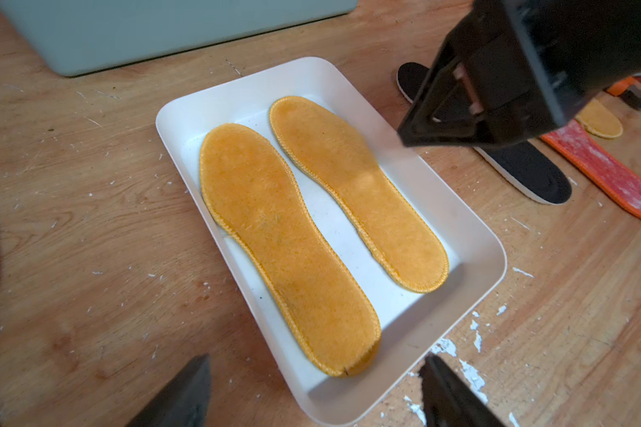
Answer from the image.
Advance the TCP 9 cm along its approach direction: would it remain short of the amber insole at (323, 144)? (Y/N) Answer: Y
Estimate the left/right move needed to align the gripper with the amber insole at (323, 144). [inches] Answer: Close to 0.5 in right.
